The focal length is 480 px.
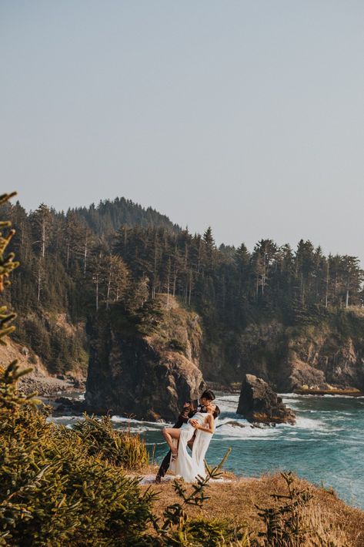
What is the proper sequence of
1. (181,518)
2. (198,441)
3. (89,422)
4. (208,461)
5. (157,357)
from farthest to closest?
1. (157,357)
2. (208,461)
3. (89,422)
4. (198,441)
5. (181,518)

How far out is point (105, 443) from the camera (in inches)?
552

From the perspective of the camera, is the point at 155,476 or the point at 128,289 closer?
the point at 155,476

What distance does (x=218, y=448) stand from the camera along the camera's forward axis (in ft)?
155

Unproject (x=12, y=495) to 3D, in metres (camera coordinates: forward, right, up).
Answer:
(5.46, -1.95, -2.55)

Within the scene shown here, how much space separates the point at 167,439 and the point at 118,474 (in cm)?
426

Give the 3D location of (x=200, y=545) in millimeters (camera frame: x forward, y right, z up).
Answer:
(5910, 230, -3384)

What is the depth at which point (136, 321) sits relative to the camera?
7262cm

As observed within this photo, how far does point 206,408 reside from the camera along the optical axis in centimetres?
1154

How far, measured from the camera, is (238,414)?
207 feet

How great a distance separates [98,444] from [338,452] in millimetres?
38331

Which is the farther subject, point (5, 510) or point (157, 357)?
point (157, 357)

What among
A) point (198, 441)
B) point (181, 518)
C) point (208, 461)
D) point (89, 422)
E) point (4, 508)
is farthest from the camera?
point (208, 461)

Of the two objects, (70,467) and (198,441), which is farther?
(198,441)

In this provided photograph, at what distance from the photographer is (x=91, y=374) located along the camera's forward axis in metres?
72.6

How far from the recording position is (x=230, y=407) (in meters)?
69.5

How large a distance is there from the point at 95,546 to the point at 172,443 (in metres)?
5.67

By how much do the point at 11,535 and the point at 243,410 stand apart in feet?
199

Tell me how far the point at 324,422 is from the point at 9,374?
62715 mm

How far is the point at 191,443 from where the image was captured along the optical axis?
11703mm

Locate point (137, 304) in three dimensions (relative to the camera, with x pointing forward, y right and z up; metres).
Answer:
(73.62, -6.92, -4.83)

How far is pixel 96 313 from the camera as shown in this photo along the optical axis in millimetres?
76188

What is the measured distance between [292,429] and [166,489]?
1991 inches
